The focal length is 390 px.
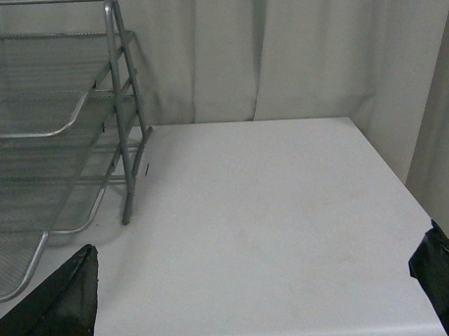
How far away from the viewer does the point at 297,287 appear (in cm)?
42.6

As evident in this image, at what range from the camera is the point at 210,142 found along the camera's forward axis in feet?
2.29

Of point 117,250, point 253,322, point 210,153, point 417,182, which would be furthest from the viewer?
point 417,182

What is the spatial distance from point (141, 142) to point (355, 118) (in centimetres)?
42.0

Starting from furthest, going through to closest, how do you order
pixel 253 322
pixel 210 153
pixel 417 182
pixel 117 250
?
pixel 417 182, pixel 210 153, pixel 117 250, pixel 253 322

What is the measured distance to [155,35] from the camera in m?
0.66

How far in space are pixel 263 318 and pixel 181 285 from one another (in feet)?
0.31

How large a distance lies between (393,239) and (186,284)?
0.848 feet

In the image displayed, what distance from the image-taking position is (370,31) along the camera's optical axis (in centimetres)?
70.0

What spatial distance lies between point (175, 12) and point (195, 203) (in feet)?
1.08

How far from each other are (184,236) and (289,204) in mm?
154

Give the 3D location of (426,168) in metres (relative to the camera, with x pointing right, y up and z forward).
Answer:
(0.427, -0.002, 0.838)

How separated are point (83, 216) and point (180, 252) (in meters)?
0.15

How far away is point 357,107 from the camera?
769mm

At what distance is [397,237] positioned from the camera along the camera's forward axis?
1.610 feet

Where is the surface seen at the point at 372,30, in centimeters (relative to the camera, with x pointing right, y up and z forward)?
(26.3, 24.7, 69.7)

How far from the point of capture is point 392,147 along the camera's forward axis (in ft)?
2.50

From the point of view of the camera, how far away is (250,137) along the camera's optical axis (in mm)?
709

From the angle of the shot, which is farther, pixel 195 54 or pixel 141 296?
pixel 195 54

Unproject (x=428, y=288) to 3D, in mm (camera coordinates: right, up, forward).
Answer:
(51, -30, 100)

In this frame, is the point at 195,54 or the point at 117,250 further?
the point at 195,54

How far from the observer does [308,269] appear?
1.476 feet

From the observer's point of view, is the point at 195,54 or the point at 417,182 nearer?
the point at 195,54
